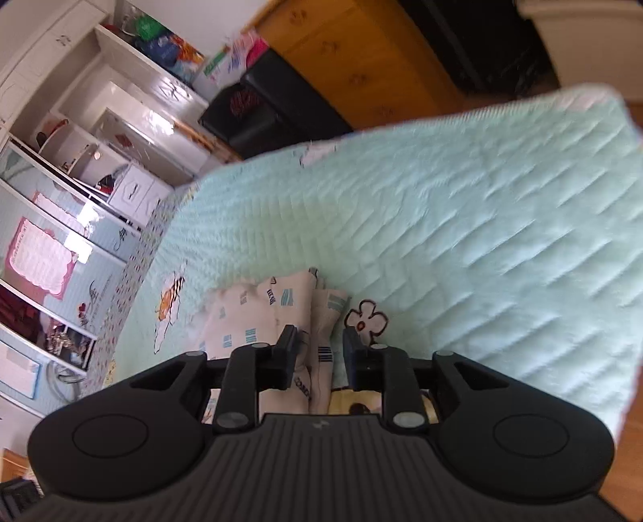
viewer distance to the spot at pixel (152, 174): 79.5in
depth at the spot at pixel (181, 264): 16.8in
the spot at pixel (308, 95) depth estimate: 40.6in
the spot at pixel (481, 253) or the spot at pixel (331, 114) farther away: the spot at pixel (331, 114)
